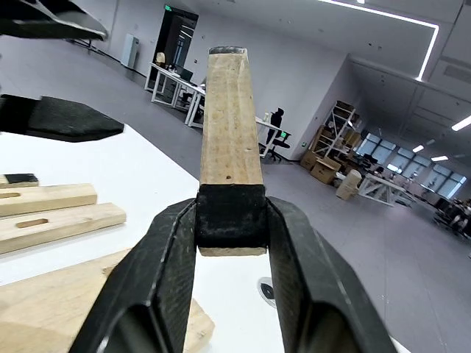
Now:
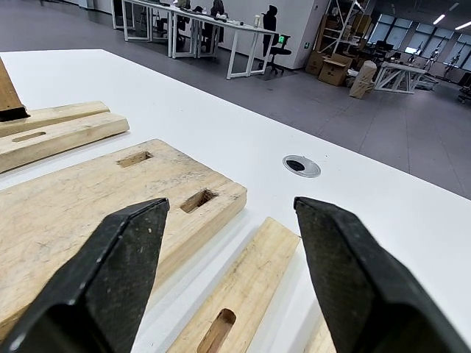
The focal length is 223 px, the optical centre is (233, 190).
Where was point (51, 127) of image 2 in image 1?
[55, 214]
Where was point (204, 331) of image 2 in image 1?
out of view
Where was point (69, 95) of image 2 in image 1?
[84, 172]
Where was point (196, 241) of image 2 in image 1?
out of view
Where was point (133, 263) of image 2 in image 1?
on the gripper
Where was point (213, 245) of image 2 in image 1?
out of view
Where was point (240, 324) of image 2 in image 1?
out of view
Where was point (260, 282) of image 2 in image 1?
out of view
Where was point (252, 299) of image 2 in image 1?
out of view
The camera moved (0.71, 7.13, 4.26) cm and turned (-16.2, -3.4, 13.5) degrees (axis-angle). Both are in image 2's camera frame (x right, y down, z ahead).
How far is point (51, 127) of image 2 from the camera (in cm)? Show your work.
Match in image 1: (55, 214)
Lens distortion: small
Corrected for the turn = (55, 214) rotated by (16.2, 3.4, -13.5) degrees = (81, 189)
Parallax in y = 189 - 127 = 62 px
Pixels from centre = 189 - 190 = -1 px
Depth = (focal length * move down - pixels from centre * move ahead) / parallax = (223 * 7.13 - (-1) * 4.26) / 62 = (1589.99 - (-4.26)) / 62 = 1594.25 / 62 = 25.7 cm
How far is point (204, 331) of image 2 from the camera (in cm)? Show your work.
Match in image 1: out of view, so can't triangulate
Depth by eye: about 12.7 cm
